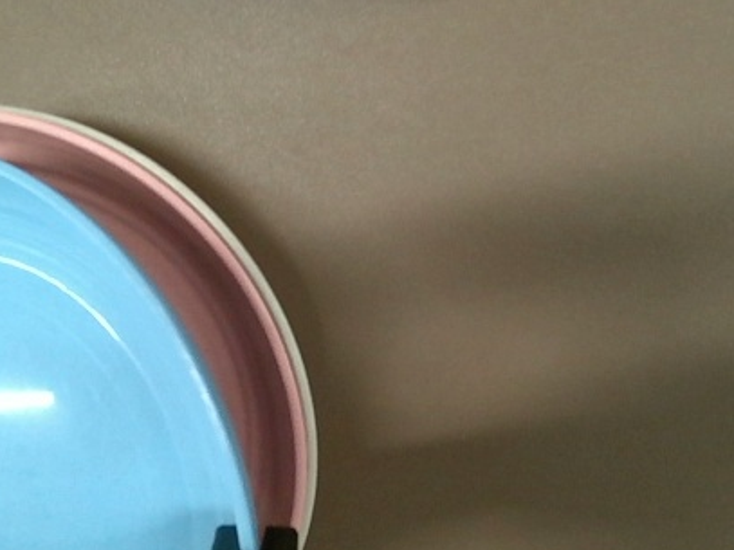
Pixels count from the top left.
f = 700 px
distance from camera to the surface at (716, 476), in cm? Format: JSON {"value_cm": 21.2}
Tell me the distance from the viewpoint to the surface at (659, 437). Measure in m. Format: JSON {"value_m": 0.212}
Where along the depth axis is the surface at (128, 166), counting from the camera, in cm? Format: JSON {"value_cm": 17.4}
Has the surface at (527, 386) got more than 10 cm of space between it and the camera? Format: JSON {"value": true}
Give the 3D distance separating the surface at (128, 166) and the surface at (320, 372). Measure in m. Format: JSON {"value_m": 0.086}
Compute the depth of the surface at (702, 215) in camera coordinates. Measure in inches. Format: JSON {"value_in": 8.0}
